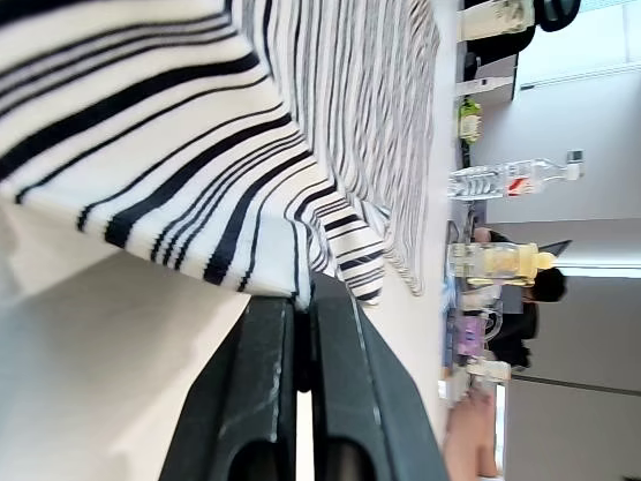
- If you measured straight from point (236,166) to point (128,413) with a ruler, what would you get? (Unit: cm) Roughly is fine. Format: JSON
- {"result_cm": 7}
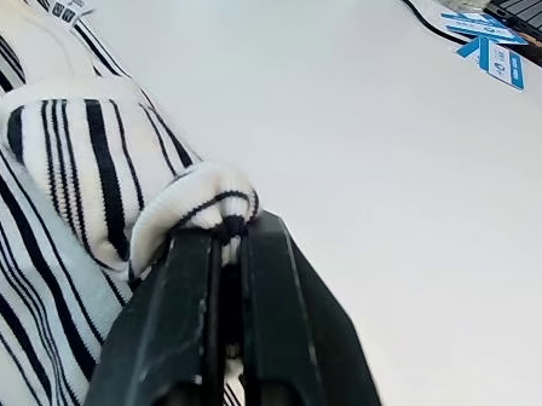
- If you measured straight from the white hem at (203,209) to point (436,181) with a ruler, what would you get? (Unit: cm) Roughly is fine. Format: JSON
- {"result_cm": 25}
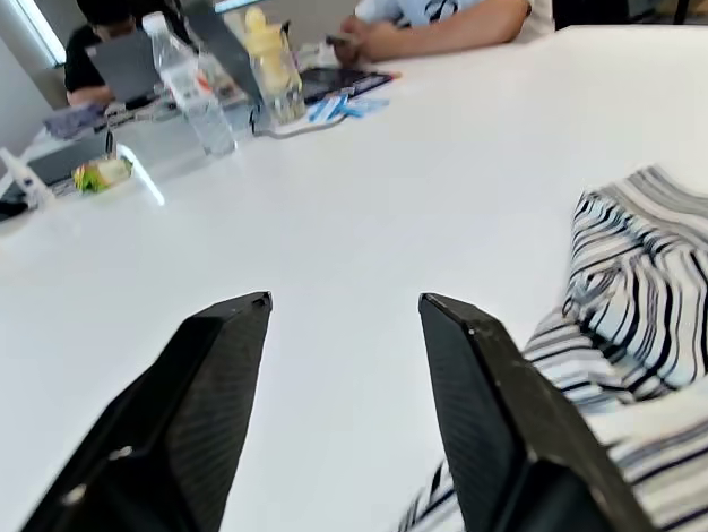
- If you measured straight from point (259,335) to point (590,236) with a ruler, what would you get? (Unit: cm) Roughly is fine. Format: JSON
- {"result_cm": 28}
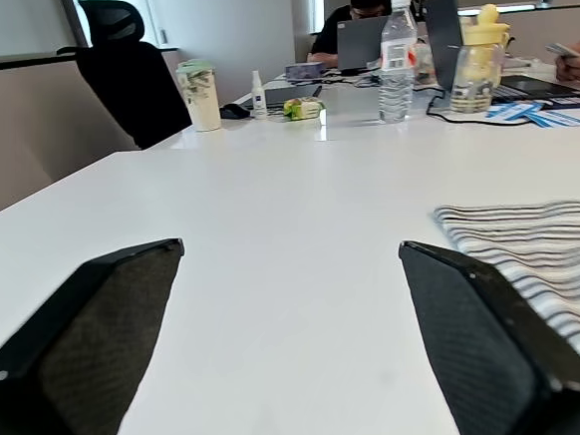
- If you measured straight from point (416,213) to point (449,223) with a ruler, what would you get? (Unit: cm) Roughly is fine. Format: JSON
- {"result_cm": 4}
